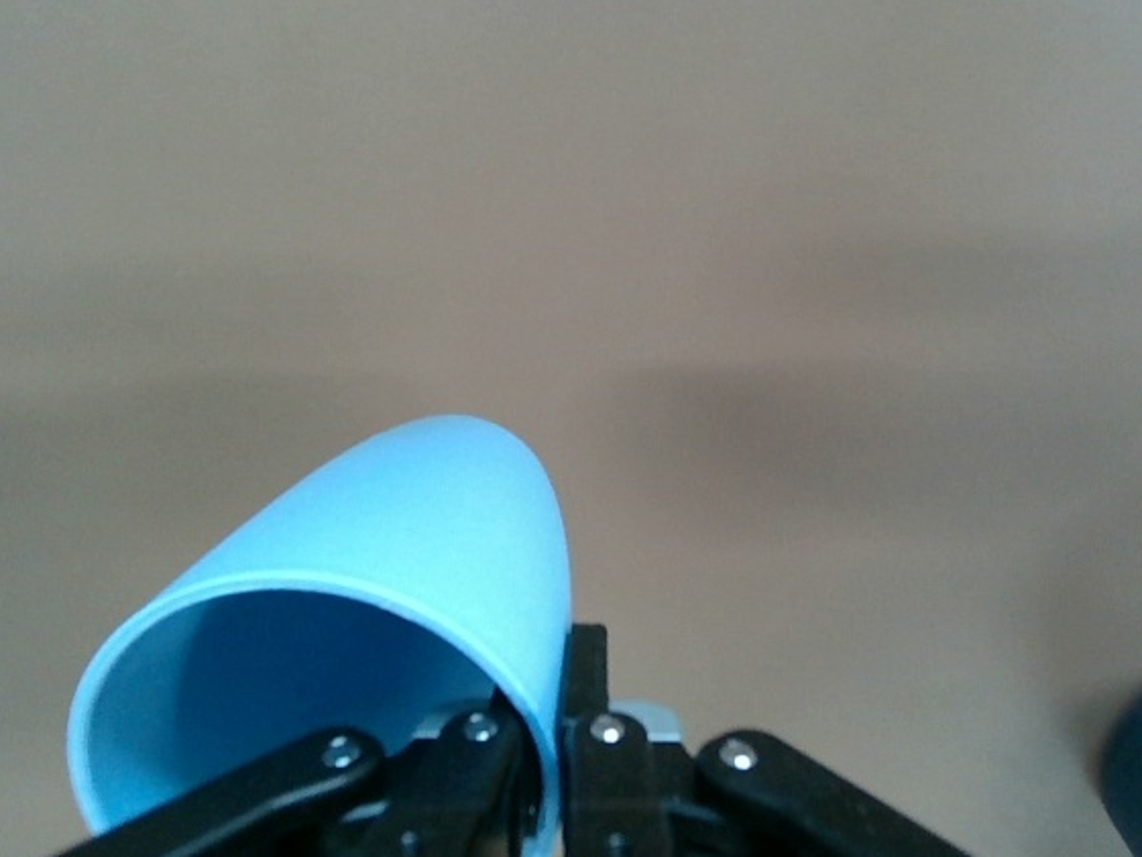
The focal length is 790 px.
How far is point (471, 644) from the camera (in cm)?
10.9
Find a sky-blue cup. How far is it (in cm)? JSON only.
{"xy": [397, 591], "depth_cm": 10.8}
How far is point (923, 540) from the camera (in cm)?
39.0
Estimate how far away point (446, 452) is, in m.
0.165
